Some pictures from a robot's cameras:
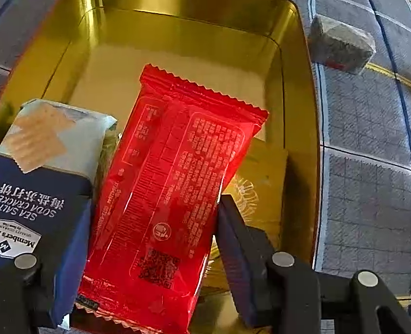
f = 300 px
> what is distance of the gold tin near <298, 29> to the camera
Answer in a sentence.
From the look of it, the gold tin near <298, 29> is 7.7in from the camera.
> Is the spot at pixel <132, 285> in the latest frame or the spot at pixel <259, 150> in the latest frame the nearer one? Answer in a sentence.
Weighing the spot at pixel <132, 285> in the latest frame against the spot at pixel <259, 150> in the latest frame for camera distance, the nearer is the spot at pixel <132, 285> in the latest frame.
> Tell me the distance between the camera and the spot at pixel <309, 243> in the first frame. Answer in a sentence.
The spot at pixel <309, 243> in the first frame is at a depth of 5.4in.
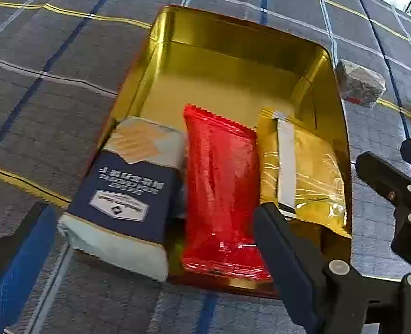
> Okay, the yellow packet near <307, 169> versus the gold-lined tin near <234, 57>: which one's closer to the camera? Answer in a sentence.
Of the yellow packet near <307, 169> and the gold-lined tin near <234, 57>, the one in front from the camera's view is the yellow packet.
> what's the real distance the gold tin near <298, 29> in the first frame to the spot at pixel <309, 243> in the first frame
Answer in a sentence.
Measured point to point, the gold tin near <298, 29> in the first frame and the spot at pixel <309, 243> in the first frame are 5.8in apart.
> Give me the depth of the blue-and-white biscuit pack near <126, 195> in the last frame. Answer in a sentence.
From the lens, the blue-and-white biscuit pack near <126, 195> in the last frame is about 6.3in away.
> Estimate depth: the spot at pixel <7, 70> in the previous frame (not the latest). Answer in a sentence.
Seen from the camera, the spot at pixel <7, 70> in the previous frame (not the latest) lies at a depth of 7.6in.
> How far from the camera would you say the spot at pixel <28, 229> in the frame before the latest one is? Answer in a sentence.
From where the picture was taken, the spot at pixel <28, 229> in the frame before the latest one is about 4.3in away.
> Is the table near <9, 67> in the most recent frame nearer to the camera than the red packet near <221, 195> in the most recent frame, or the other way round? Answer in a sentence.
Of the two, the red packet near <221, 195> in the most recent frame and the table near <9, 67> in the most recent frame, the one nearest the camera is the red packet.
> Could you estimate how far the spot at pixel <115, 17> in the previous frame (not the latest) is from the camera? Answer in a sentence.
The camera's distance to the spot at pixel <115, 17> in the previous frame (not the latest) comes out to 8.8in.
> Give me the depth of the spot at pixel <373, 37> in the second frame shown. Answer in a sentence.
The range from the camera to the spot at pixel <373, 37> in the second frame shown is 16.2in.
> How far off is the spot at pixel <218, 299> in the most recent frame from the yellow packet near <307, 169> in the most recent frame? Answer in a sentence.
The real-world distance between the yellow packet near <307, 169> in the most recent frame and the spot at pixel <218, 299> in the most recent frame is approximately 4.2in.
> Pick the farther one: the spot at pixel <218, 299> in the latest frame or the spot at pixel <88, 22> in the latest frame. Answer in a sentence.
Of the spot at pixel <218, 299> in the latest frame and the spot at pixel <88, 22> in the latest frame, the camera is farther from the spot at pixel <88, 22> in the latest frame.
